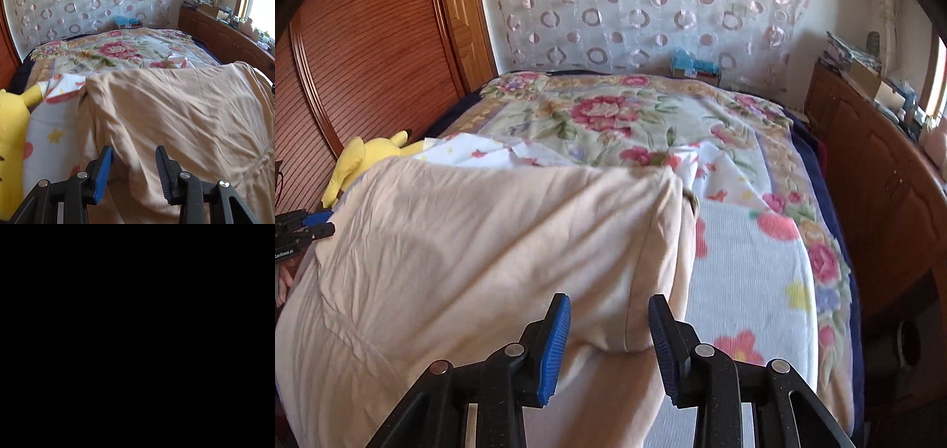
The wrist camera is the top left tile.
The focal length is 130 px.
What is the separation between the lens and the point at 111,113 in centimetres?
15.0

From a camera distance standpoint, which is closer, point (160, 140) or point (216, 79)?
point (160, 140)

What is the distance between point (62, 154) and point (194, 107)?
0.620 ft

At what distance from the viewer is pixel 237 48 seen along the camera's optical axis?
102.8 centimetres

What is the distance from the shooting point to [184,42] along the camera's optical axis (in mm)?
1020

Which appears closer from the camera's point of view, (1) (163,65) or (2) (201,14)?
(1) (163,65)

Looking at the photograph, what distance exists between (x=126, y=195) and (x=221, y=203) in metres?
0.089

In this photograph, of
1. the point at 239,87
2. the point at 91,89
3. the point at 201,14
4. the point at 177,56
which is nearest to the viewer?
the point at 91,89

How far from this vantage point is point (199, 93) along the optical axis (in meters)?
0.208

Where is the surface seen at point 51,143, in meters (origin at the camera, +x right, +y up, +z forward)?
(-0.110, -0.040, 0.145)

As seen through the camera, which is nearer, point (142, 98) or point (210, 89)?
point (142, 98)

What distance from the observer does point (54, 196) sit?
5.8cm

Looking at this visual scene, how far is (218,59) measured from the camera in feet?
4.369

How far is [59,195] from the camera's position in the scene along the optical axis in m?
0.059

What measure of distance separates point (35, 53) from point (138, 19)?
1.415 metres

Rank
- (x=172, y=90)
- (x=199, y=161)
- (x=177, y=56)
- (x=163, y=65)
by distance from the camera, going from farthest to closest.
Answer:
(x=177, y=56) > (x=163, y=65) > (x=172, y=90) > (x=199, y=161)

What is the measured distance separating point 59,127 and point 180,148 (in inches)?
6.14

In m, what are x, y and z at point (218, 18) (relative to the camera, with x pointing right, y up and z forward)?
(0.989, 1.138, 1.117)

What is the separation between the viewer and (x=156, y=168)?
5.05 inches

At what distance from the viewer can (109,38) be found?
950 mm

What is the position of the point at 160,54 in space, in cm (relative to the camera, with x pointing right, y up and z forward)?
(15.0, 38.0, 82.9)

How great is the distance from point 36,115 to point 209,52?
1.240 meters

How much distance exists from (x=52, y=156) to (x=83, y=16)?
182.1 centimetres
